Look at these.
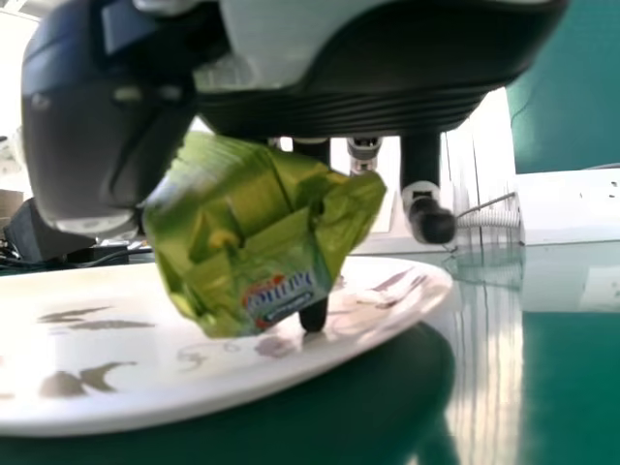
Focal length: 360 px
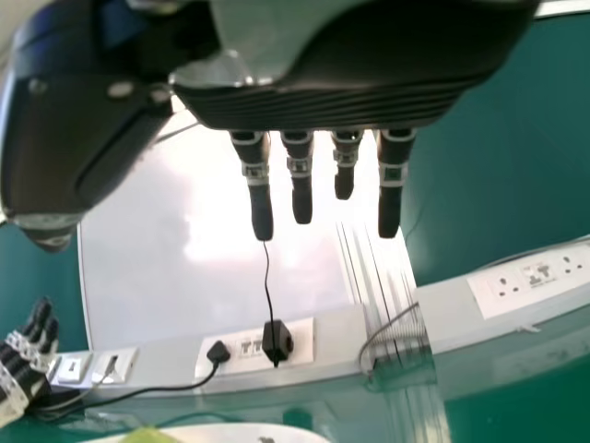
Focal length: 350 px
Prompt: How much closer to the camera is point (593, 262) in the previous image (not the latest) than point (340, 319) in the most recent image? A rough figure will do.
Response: 29 cm.

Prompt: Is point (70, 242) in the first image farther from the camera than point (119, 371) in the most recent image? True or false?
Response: False.

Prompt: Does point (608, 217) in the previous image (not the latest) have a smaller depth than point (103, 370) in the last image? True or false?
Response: True.

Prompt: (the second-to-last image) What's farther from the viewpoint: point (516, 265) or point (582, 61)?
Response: Point (582, 61).

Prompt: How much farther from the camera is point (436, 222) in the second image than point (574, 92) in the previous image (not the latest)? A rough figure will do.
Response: 13 cm.

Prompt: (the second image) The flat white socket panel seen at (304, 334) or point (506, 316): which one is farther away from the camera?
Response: The flat white socket panel seen at (304, 334).

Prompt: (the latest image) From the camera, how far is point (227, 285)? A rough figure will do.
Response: 65 cm.

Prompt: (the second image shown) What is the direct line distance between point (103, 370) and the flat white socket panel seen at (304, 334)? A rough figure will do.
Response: 45 cm.

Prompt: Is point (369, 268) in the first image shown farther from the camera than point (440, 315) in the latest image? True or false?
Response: False.

